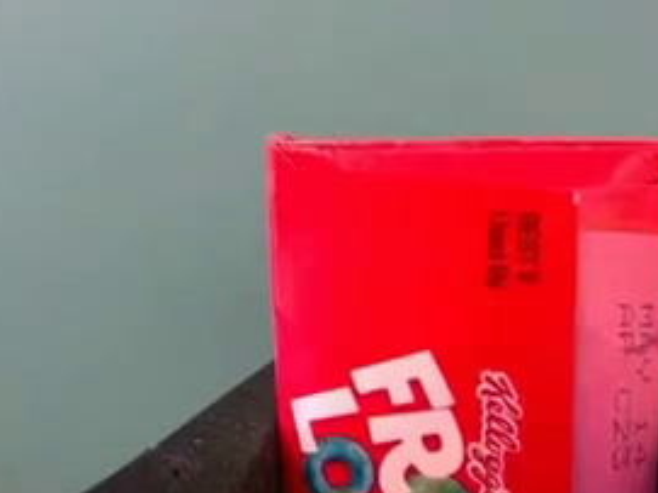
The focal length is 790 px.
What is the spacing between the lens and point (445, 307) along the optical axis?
2.92 inches

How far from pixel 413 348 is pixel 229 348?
15.7 centimetres

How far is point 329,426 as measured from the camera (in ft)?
0.26

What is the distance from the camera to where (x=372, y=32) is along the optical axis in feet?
0.74

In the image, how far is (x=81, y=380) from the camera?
231mm

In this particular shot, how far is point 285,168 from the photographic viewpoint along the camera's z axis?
0.256 feet

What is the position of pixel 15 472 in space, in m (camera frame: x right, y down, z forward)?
(-0.090, 0.065, 0.232)

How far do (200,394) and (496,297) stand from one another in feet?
0.55

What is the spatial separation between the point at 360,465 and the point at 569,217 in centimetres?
3.1

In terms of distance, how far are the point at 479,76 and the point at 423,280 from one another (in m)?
0.16

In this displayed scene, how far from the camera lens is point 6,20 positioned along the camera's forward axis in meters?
0.24

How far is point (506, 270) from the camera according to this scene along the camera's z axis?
7.3 centimetres

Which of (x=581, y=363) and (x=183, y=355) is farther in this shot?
(x=183, y=355)

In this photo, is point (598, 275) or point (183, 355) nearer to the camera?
point (598, 275)

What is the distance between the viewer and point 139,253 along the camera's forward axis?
0.23m

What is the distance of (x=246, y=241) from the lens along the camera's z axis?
228 millimetres

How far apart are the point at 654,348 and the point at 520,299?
0.048ft

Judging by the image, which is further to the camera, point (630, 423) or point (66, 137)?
point (66, 137)

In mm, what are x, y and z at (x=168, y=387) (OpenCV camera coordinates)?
(-45, 40, 228)

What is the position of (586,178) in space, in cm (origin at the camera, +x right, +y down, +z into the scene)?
(2.4, -0.6, 7.2)

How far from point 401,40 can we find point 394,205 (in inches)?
6.34
